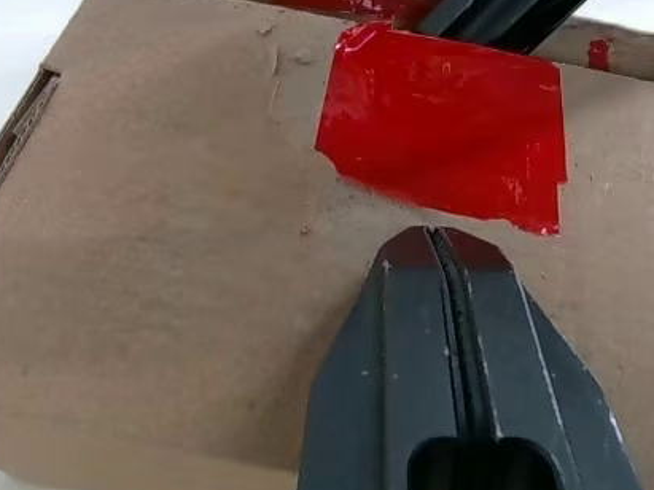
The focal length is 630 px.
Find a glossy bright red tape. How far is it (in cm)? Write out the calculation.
Location: (441, 124)
Opposite edges: (326, 98), (563, 152)
Span in pixels = √((563 - 326)² + (152 - 98)²) = 243 px
True span ≈ 4.7 cm
Distance = focal length · true span / span in pixels = 630 · 4.7 / 243 = 12.2 cm
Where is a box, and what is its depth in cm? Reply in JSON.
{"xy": [120, 312], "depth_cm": 9.5}
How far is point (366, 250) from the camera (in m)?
0.105
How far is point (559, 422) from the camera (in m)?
0.060
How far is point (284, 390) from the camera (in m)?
0.090
